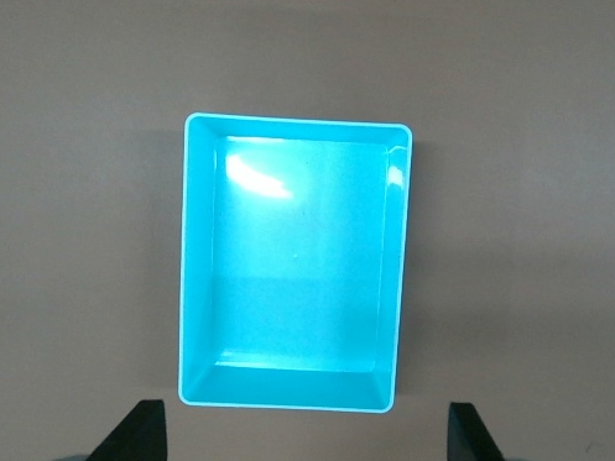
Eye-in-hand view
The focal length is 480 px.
Prompt: How far away from the viewer does the spot at pixel (109, 171) sit, in cm?
Response: Roughly 62.5 centimetres from the viewpoint.

Prompt: How far is the spot at pixel (52, 110) from where the picture was taken, in cm?
Response: Looks like 62.2 centimetres.

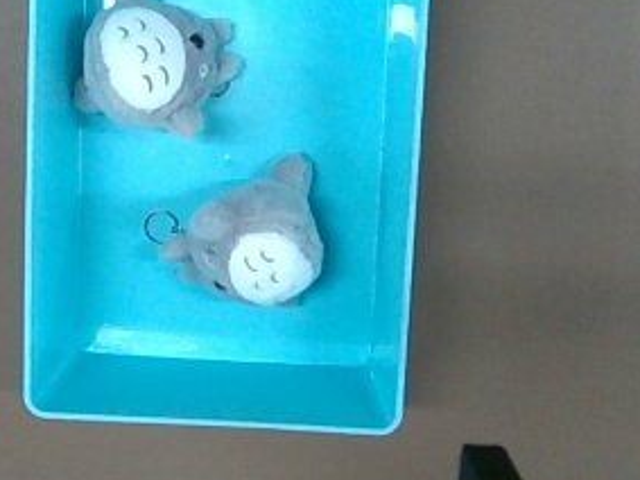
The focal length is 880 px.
Prompt: How far away from the viewer does the spot at pixel (473, 460) sit, in cm?
Response: Roughly 14.4 centimetres from the viewpoint.

Prompt: How far is the spot at pixel (636, 306) from where the picture was taken, in cm?
Response: Looks like 67.1 centimetres.

